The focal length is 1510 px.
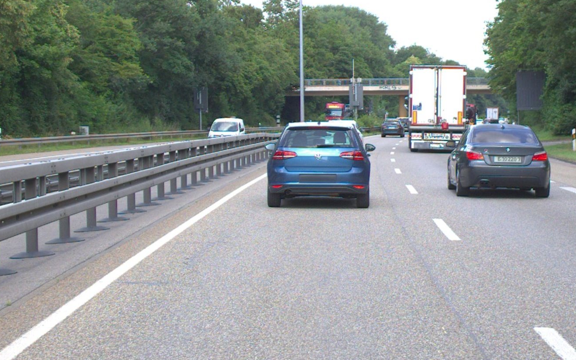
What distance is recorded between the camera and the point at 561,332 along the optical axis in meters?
10.9

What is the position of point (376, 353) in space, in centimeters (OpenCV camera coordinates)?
(58, 113, 993)

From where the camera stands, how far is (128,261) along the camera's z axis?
52.0 feet

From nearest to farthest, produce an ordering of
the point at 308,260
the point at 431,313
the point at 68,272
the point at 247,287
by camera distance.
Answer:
the point at 431,313, the point at 247,287, the point at 68,272, the point at 308,260

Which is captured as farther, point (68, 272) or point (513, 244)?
point (513, 244)

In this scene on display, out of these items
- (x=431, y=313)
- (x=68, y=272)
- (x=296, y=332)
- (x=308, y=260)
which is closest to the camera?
(x=296, y=332)

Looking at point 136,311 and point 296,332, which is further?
point 136,311

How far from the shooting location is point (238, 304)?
1238cm

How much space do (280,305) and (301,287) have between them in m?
1.26

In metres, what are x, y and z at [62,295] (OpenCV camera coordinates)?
(-1.90, 0.97, 12.80)

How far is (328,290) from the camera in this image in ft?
44.2

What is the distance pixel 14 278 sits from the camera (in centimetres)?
1473

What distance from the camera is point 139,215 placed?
24.0 metres

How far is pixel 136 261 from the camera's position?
1584cm

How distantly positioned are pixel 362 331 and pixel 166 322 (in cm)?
151

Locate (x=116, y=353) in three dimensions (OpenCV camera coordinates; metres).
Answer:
(-1.11, 1.11, 9.81)

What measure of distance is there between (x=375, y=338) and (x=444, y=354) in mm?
734

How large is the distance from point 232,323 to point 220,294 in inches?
69.4

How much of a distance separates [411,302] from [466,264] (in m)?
3.36

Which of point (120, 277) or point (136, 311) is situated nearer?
point (136, 311)

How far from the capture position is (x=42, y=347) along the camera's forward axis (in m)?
10.1

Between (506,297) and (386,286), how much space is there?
1.20m

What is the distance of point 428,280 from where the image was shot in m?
14.2
